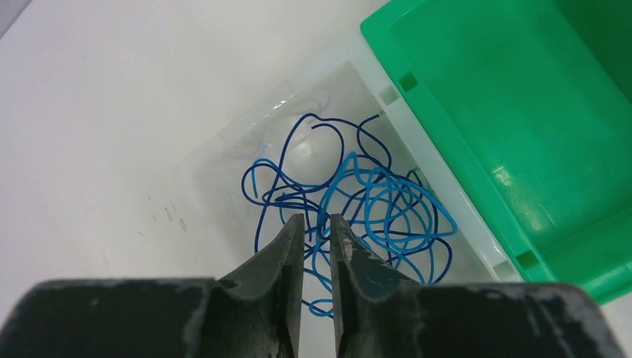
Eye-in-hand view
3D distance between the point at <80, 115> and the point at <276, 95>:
23.4 cm
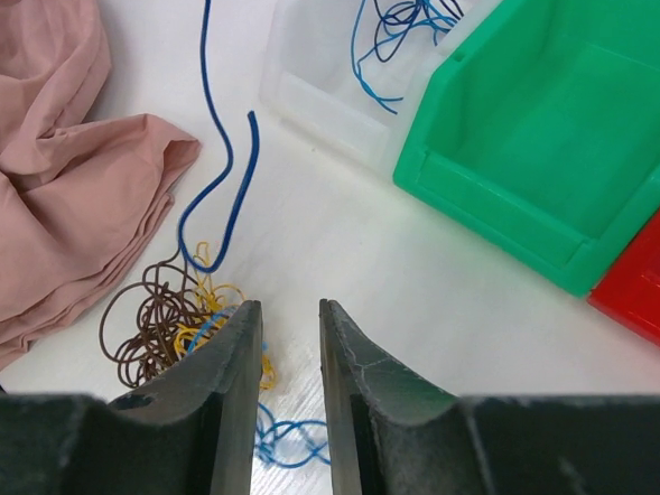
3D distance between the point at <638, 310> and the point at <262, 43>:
33.4 cm
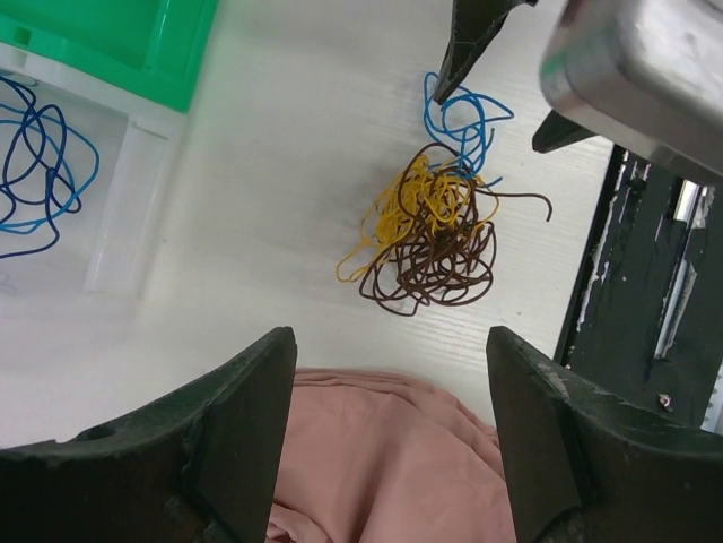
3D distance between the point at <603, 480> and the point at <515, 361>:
4.7 cm
